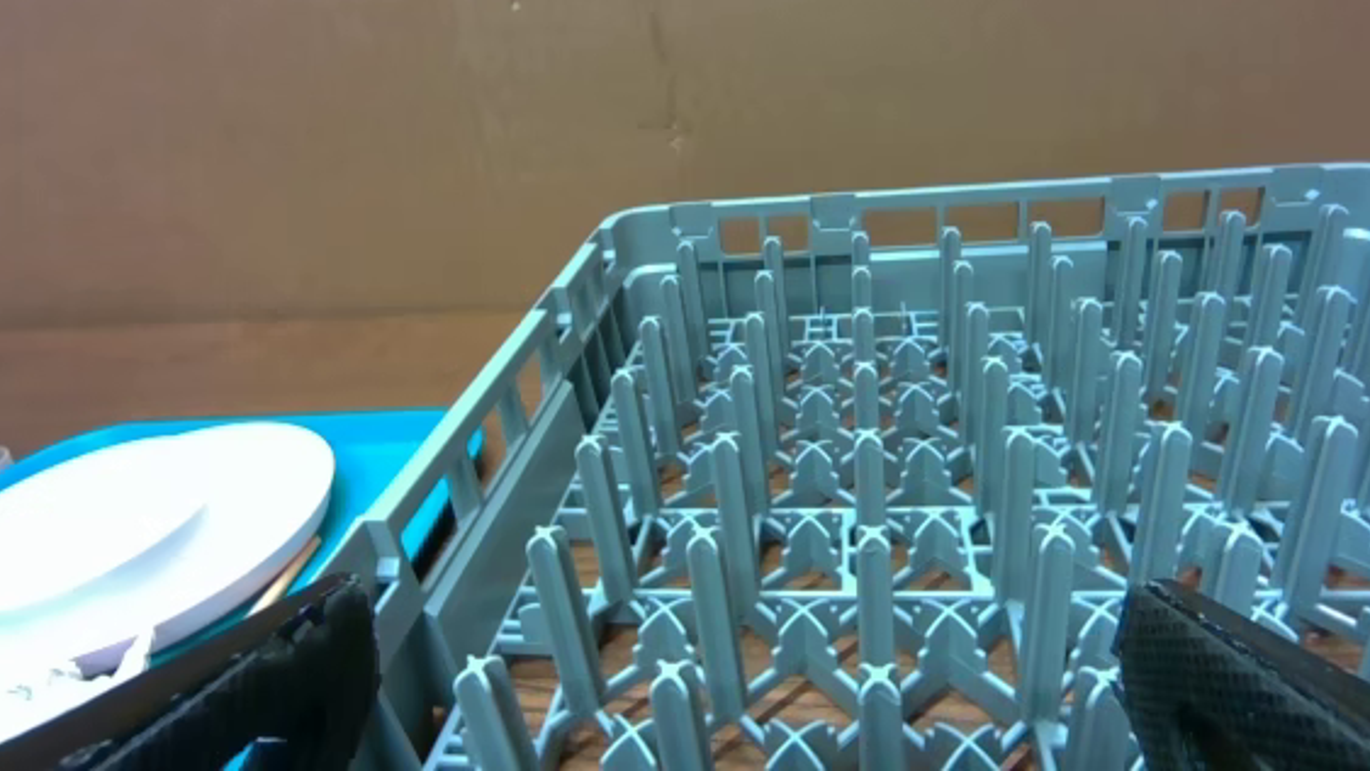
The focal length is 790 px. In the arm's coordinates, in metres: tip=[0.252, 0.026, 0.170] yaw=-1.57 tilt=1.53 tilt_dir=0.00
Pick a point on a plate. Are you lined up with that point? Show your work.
Plate: pixel (147, 531)
Where the gripper would land if it went straight down: below the picture
Gap right in the picture ≈ -0.283 m
Gap up in the picture ≈ 0.199 m
Picture right, in the arm's axes = (cos(yaw), sin(yaw)) = (cos(-1.57), sin(-1.57)) = (0.001, -1.000)
Picture up, in the arm's axes = (-sin(yaw), cos(yaw)) = (1.000, 0.001)
Move = gap right · picture right + gap up · picture up = -0.283 · (0.001, -1.000) + 0.199 · (1.000, 0.001) = (0.199, 0.283) m
New position = tip + move = (0.252, 0.026) + (0.199, 0.283) = (0.451, 0.309) m
Length of the move = √(0.199² + 0.283²) = 0.346 m
Lined up (within 0.02 m)? 0.346 ≥ 0.02, so no
